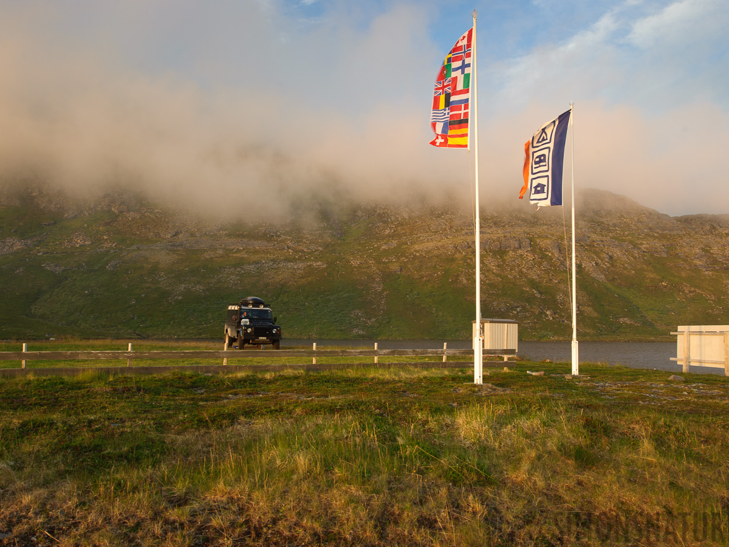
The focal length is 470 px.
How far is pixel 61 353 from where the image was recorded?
17.9m

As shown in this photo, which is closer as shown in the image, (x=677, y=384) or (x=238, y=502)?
(x=238, y=502)

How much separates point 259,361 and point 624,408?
18.5 metres

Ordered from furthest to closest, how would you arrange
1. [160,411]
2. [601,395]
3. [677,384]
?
[677,384] > [601,395] > [160,411]

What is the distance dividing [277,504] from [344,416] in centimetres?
401

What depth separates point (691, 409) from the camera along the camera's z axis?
35.1 ft

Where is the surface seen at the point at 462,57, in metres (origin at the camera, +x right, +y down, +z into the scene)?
(3.61, -7.91, 17.26)

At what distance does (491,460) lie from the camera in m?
6.93

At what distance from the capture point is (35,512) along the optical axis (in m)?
5.17

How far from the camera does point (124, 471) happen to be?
6298 millimetres

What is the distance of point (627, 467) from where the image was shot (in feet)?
21.5

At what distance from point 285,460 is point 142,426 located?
144 inches

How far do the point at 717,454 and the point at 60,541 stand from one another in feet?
28.3

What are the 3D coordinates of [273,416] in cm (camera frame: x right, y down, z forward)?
(-182, 287, 963)

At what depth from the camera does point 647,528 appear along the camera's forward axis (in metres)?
4.93

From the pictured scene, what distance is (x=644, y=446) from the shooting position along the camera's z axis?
723 cm

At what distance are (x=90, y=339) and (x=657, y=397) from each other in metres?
55.1

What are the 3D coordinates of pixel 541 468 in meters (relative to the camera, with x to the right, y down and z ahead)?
(2.46, 2.70, 6.49)

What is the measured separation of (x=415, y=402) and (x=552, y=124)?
13335mm

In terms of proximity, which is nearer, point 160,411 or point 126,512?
point 126,512

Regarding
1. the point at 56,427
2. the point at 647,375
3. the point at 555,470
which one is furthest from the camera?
the point at 647,375

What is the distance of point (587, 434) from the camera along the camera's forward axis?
8.03 m

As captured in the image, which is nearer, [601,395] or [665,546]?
[665,546]
